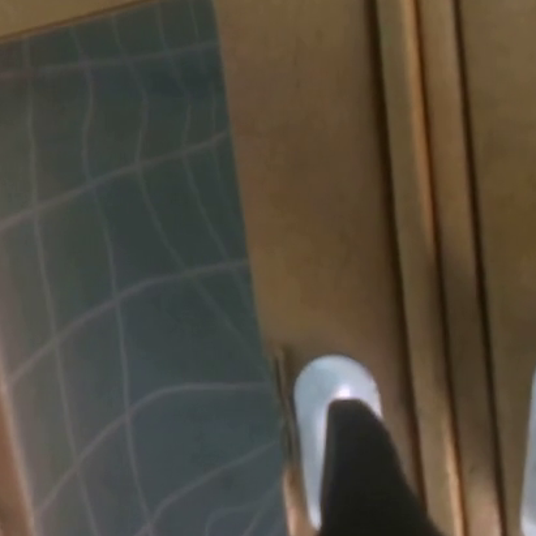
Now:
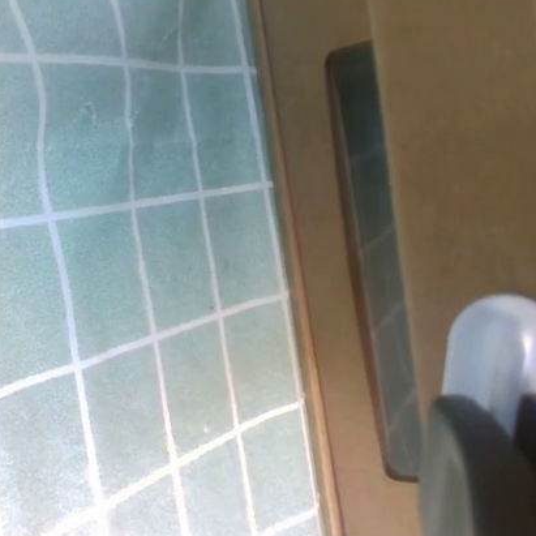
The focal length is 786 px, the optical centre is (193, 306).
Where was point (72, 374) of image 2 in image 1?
out of view
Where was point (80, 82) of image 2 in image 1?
out of view
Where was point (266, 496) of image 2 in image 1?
out of view
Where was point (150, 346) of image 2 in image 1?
out of view
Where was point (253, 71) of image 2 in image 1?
out of view
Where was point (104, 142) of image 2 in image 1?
out of view
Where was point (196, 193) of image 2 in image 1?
out of view
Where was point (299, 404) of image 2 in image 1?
out of view
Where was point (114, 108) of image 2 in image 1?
out of view
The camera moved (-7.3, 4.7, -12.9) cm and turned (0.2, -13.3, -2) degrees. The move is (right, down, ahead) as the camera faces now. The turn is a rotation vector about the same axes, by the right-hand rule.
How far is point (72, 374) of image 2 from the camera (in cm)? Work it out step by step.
In image 1: out of view, so can't triangulate
Estimated depth ≈ 25.3 cm
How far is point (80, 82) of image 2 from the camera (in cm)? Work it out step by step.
In image 1: out of view, so can't triangulate
Estimated depth ≈ 26.1 cm
